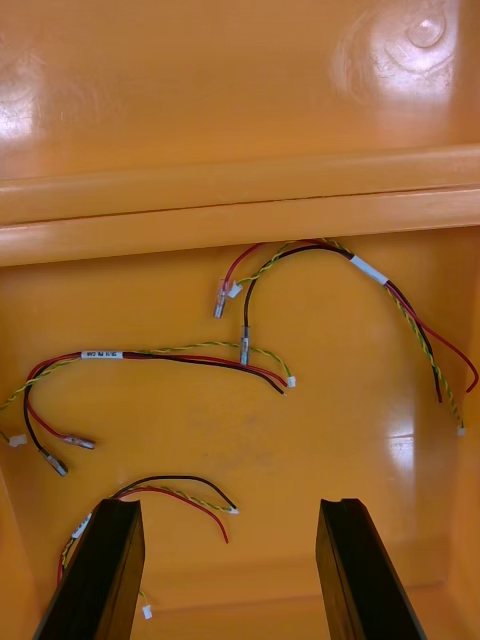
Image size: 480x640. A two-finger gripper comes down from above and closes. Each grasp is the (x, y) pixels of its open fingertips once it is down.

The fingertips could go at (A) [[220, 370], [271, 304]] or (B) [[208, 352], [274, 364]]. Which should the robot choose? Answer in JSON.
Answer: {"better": "B", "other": "slips"}

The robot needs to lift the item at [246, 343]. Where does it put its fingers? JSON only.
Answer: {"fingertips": [[202, 332], [286, 343]]}

